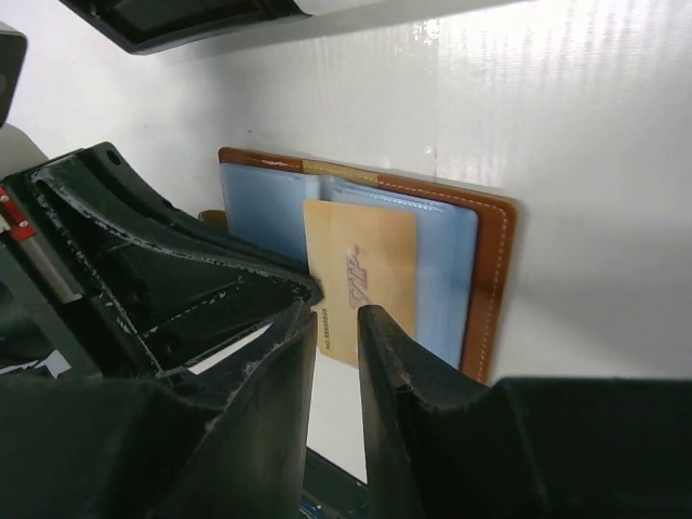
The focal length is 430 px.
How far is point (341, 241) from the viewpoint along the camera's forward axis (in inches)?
7.74

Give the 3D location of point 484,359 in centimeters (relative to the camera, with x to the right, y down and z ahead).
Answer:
(5.9, 4.3, 17.6)

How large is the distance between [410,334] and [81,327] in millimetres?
137

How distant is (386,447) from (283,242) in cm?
16.9

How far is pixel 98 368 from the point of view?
6.65 inches

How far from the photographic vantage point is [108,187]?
0.174 meters

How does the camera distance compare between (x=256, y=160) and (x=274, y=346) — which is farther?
(x=256, y=160)

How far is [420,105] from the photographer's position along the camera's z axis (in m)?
0.160

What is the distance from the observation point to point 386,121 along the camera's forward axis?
17.1cm

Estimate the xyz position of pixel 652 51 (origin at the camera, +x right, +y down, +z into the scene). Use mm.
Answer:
(83, -55, 113)

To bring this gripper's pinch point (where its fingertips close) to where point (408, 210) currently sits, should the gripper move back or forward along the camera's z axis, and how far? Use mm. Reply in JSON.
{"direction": "forward", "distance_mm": 22}

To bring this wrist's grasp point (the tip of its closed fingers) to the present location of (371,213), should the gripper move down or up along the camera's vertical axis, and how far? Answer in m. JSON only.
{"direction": "up", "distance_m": 0.037}

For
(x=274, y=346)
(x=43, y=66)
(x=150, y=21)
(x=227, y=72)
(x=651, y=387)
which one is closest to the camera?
(x=651, y=387)

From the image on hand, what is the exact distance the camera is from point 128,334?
17.7 cm

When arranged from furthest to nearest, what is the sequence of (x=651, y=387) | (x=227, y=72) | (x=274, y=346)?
1. (x=227, y=72)
2. (x=274, y=346)
3. (x=651, y=387)

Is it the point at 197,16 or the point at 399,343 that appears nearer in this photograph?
the point at 399,343

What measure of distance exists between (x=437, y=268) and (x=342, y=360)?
0.269ft

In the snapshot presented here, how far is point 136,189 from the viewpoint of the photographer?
7.49 inches

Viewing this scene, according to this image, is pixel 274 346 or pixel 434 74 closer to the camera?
pixel 274 346

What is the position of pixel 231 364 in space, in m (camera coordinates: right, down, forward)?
(-0.022, 0.022, 0.085)

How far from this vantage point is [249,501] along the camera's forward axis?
62 mm

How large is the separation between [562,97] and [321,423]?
22.6 cm

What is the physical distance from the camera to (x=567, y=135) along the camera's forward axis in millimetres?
132

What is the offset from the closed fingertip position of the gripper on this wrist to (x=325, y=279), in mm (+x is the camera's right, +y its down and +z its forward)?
(-6, -7, 61)

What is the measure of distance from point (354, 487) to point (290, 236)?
0.562 ft

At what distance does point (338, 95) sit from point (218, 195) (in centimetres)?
11.3

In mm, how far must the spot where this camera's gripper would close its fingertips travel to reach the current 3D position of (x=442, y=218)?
54
